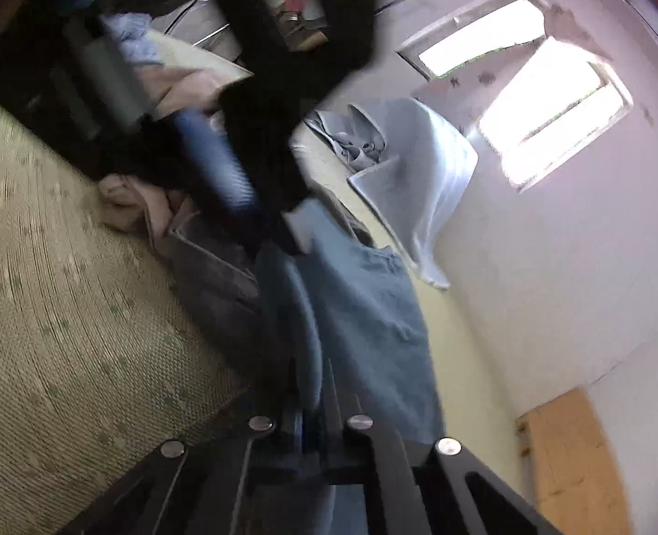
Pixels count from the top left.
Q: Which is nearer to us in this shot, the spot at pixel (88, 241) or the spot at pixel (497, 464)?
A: the spot at pixel (88, 241)
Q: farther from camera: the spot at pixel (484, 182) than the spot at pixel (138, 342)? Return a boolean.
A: true
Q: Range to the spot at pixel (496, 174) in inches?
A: 45.1 in
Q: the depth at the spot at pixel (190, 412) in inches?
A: 4.5 in
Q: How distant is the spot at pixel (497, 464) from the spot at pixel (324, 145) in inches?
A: 41.0 in
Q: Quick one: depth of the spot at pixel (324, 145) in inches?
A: 31.2 in
